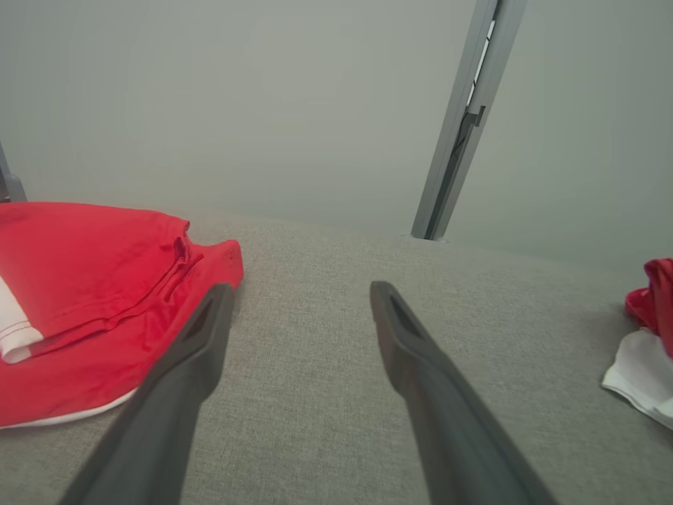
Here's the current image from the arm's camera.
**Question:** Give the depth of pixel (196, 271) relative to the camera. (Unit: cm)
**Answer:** ~24.7 cm

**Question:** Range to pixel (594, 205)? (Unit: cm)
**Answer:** ~68.3 cm

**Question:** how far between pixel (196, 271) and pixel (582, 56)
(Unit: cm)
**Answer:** ~67.3 cm

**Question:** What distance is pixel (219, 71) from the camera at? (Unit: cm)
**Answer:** ~59.1 cm

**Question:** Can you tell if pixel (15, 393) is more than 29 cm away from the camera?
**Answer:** no

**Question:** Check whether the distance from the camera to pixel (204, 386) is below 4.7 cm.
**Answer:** no

